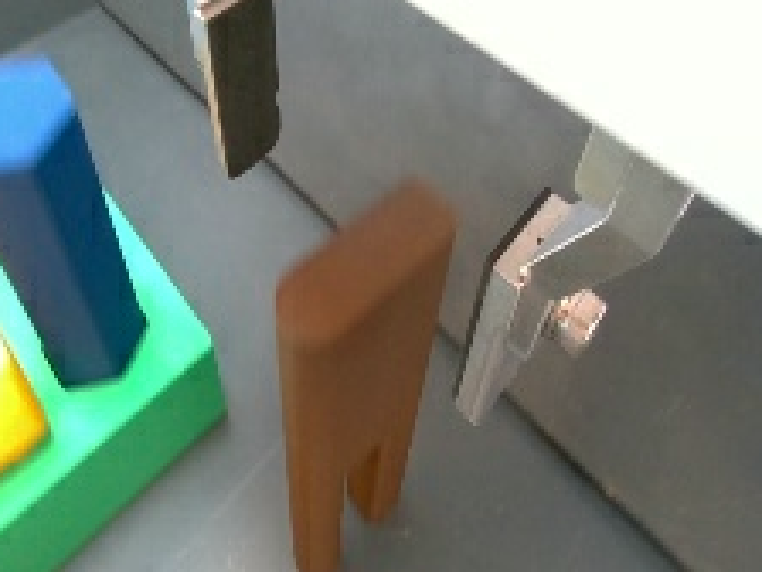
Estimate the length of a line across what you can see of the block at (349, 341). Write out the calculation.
Physical size ≈ 14.9 cm
Edge pixels: (302, 571), (378, 205)
Size in the image = sqrt((378 - 302)^2 + (571 - 205)^2) = 374 px
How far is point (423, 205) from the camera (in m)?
0.170
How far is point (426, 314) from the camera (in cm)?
18.4
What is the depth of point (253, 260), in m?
0.363
